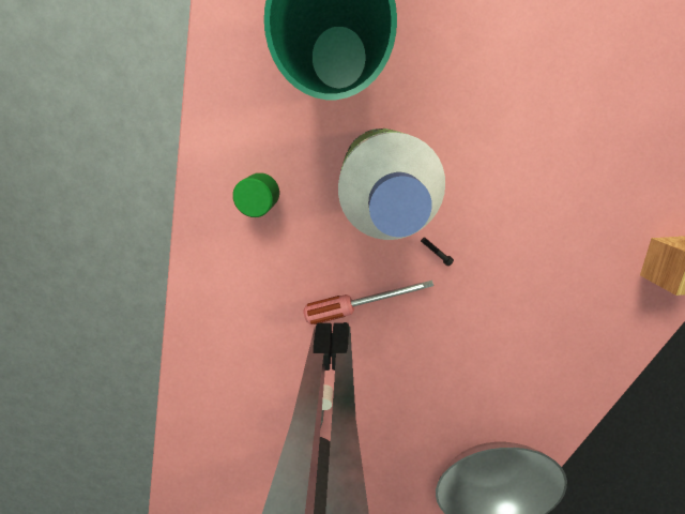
Which is farther away in this picture, the screwdriver at <347, 304> or the bottle at <395, 191>? The screwdriver.
Farther one, the cup at <330, 43> or point <499, 422>? Point <499, 422>.
Estimate the camera's range to the cap at <326, 397>. Measure in centimeters. 37.1 centimetres.
Is it the cylinder at <256, 195> or the bowl at <501, 481> that's closer to the camera? The cylinder.
distance from camera to the bolt at <440, 254>, in centimeters? 31.0 centimetres.
Which of point <519, 34> and point <10, 66> is the camera farther from? Point <10, 66>.
Point <317, 171> is how far from the camera, in centimeters? 29.2 centimetres.
